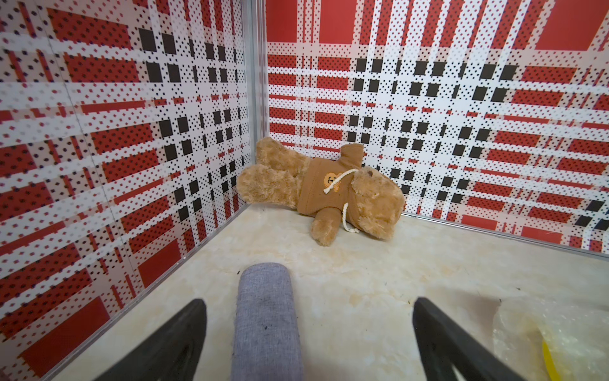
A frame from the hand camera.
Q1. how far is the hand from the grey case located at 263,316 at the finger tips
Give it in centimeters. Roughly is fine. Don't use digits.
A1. fifteen centimetres

